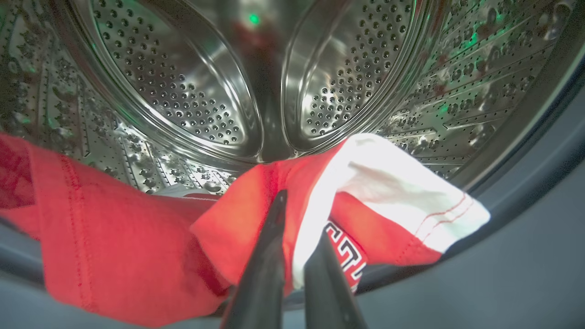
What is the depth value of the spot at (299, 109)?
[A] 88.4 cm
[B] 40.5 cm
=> B
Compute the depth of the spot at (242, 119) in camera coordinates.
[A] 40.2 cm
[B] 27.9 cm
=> A
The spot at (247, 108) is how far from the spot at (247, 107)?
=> 0.3 cm
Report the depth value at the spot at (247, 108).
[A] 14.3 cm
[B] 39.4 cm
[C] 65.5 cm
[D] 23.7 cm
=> B
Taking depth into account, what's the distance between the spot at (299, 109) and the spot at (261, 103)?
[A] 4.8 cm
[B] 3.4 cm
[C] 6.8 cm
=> C
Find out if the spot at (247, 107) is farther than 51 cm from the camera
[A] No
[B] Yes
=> A
